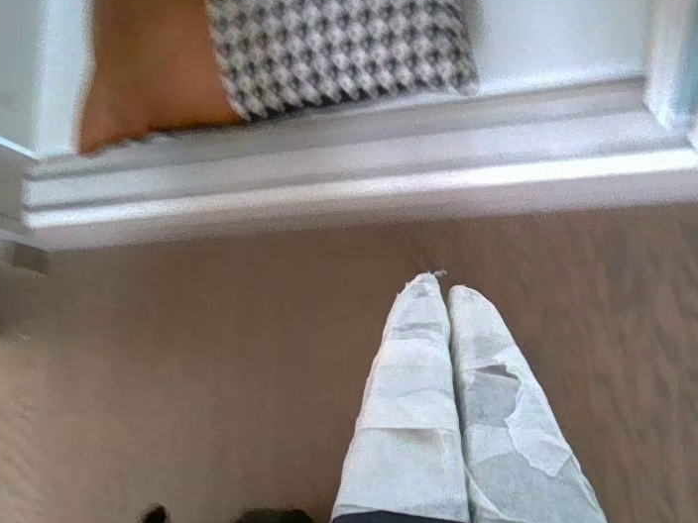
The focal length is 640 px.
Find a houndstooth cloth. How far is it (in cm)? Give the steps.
Pixel: (325, 40)
Edge pixels: (215, 50), (460, 17)
Size in the image = √((460 - 215)² + (50 - 17)²) = 247 px
Actual size ≈ 23.7 cm
Depth = focal length · actual size / size in the image = 640 · 23.7 / 247 = 61.4 cm
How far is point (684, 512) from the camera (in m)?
0.634
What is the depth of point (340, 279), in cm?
76.8
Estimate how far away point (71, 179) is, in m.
0.818
